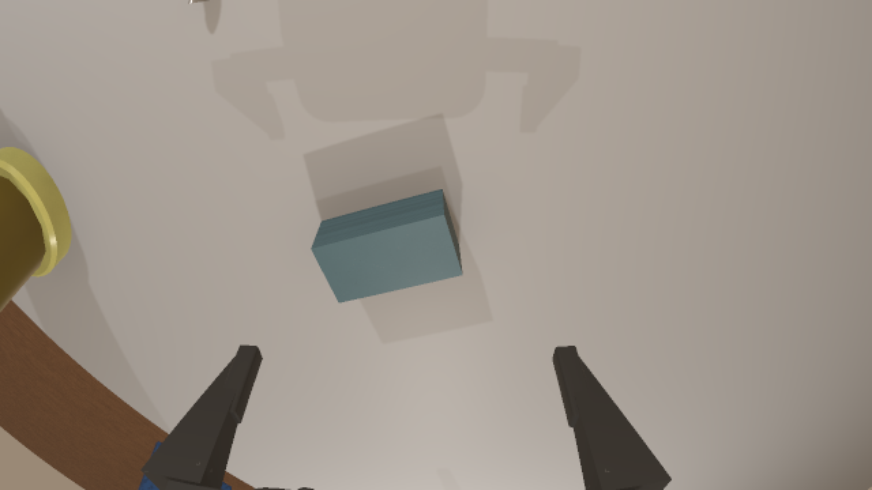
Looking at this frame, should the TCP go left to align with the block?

yes

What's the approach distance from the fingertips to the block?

~69 mm

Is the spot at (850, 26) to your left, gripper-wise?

no

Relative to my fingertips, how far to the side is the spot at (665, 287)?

155 mm to the right

